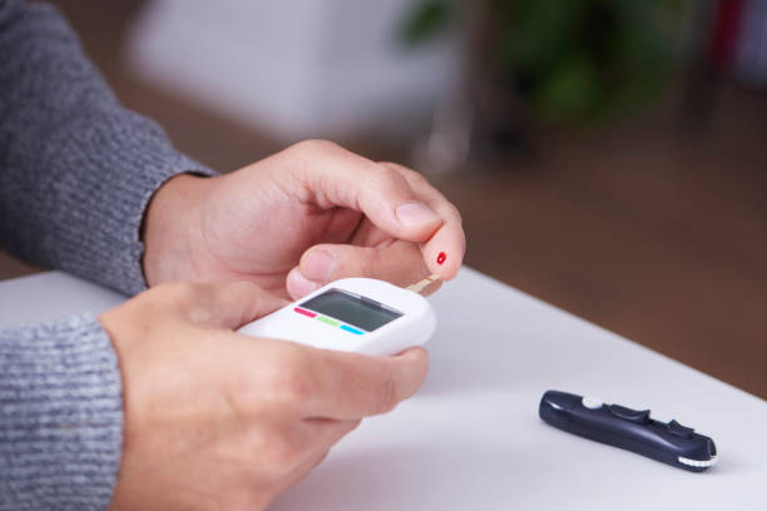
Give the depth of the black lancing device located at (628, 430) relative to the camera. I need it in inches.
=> 25.3
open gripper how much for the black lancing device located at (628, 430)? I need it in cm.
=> 1.7
